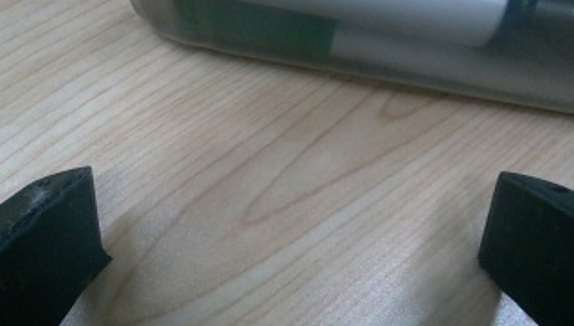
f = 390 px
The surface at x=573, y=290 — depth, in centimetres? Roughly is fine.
It's 7 centimetres away.
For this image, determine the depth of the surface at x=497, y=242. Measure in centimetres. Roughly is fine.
Close to 9 centimetres.
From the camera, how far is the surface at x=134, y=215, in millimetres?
It's about 100 millimetres away.
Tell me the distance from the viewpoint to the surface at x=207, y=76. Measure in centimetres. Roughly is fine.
I'd estimate 12 centimetres.
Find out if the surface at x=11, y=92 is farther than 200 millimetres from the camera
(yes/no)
no
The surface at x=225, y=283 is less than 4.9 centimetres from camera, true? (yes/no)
no
